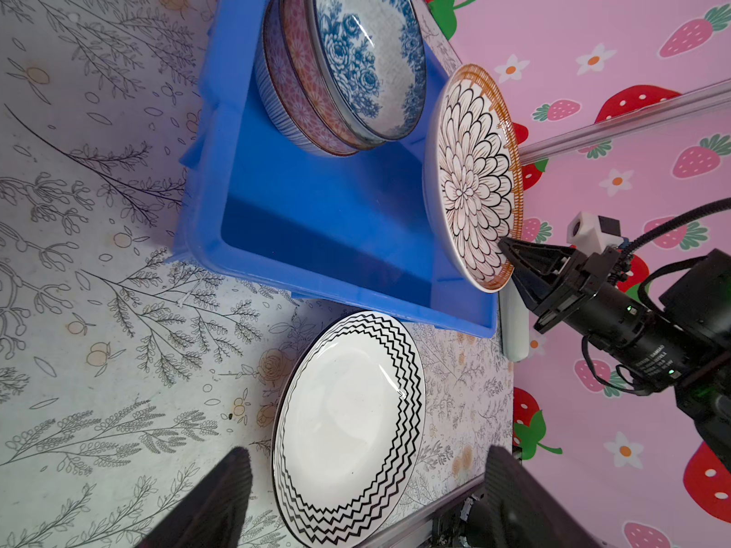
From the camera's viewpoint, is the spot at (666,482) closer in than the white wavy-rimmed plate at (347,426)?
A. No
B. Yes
A
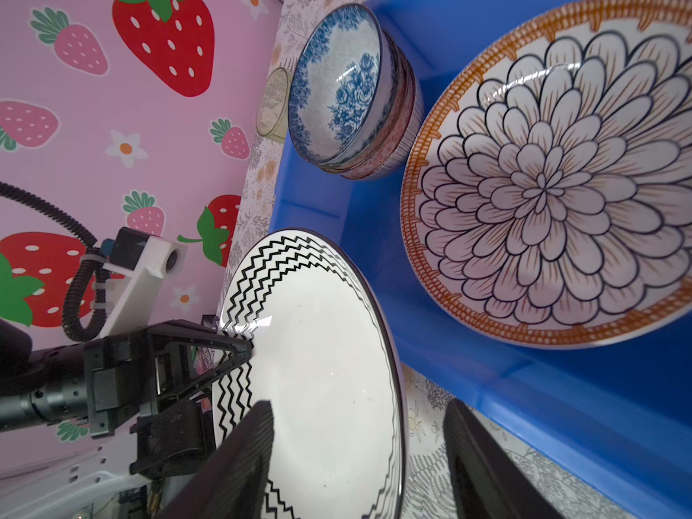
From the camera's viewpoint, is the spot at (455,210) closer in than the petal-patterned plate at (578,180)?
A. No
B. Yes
A
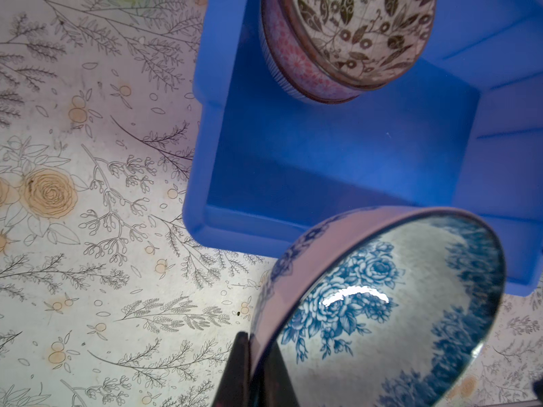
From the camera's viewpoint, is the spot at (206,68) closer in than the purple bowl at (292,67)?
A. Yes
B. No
A
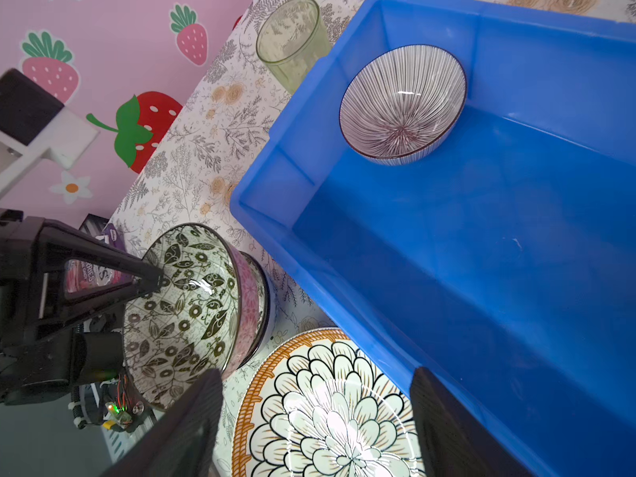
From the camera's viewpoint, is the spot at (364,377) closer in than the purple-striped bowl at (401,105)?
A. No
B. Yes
B
